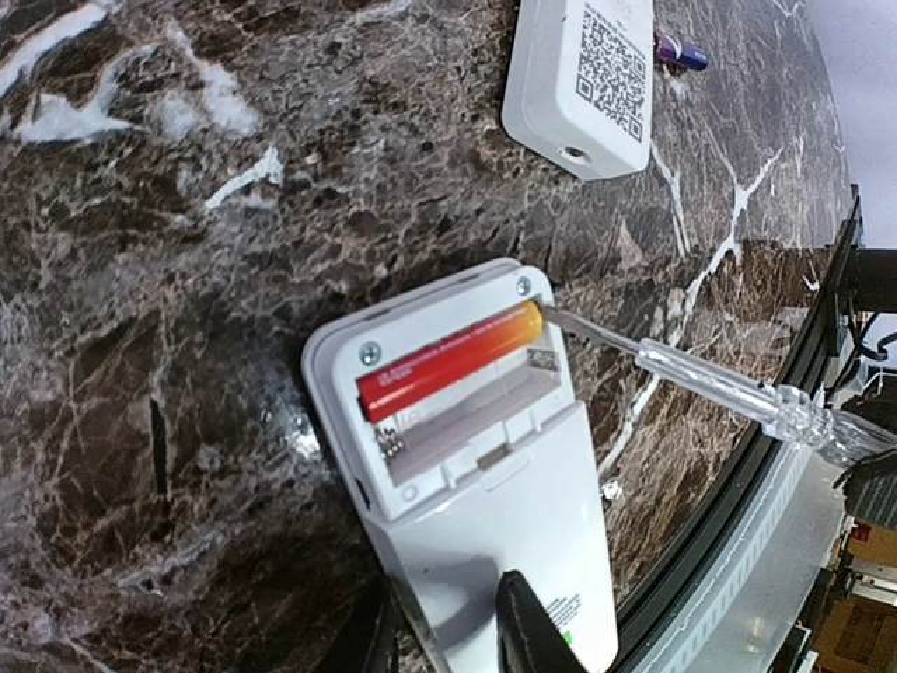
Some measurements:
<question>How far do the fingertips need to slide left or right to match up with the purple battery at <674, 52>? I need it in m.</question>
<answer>Something like 0.082 m right.</answer>
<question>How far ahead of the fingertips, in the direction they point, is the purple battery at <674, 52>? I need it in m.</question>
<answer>0.104 m or so.</answer>
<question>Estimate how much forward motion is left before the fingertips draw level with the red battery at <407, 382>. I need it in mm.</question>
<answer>The red battery at <407, 382> is 10 mm ahead.</answer>
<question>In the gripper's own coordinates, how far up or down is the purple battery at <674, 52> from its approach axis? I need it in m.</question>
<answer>Move the gripper 0.125 m up.</answer>
